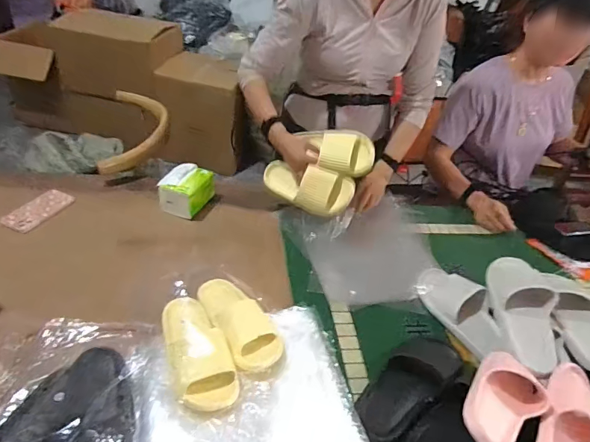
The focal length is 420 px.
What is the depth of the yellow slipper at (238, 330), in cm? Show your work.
Edges: (215, 278), (267, 369)
True size parallel to the image plane ~ 20.0 cm
Size in the image = sqrt((267 - 215)**2 + (369 - 278)**2) = 105 px
Distance = focal length * true size / size in the image = 420 * 20.0 / 105 = 80.0 cm
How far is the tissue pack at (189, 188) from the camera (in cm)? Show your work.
Edges: (157, 190), (215, 190)
True size parallel to the image plane ~ 15.2 cm
Size in the image = 215 - 157 = 58 px
Distance = focal length * true size / size in the image = 420 * 15.2 / 58 = 110.1 cm
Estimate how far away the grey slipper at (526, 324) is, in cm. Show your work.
Edges: (509, 257), (546, 376)
True size parallel to the image plane ~ 26.1 cm
Size in the image = sqrt((546 - 509)**2 + (376 - 257)**2) = 125 px
Distance = focal length * true size / size in the image = 420 * 26.1 / 125 = 87.7 cm
